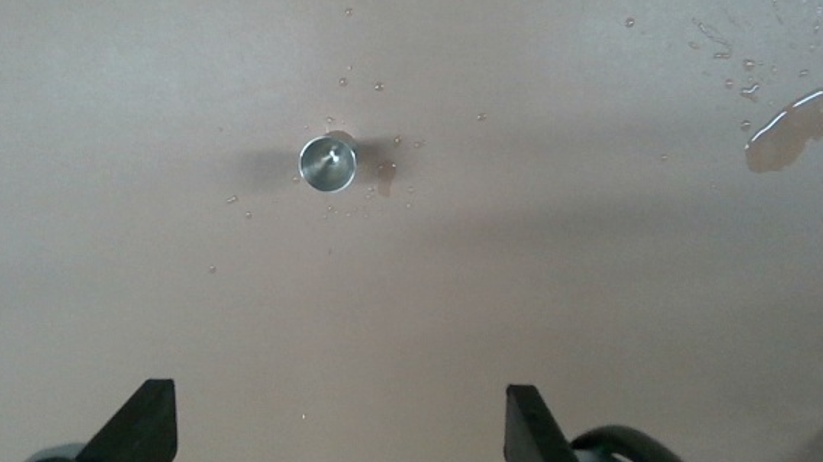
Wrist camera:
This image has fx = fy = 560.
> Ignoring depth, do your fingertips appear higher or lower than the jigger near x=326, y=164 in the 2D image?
Lower
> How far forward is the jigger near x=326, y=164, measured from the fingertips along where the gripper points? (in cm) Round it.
34 centimeters
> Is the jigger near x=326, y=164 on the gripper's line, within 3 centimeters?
No
